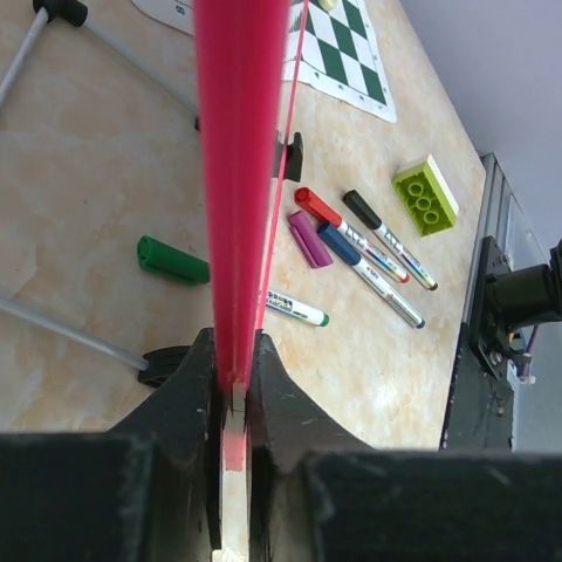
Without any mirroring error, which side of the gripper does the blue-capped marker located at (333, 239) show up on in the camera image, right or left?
right
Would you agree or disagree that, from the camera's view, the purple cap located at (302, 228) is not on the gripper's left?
agree
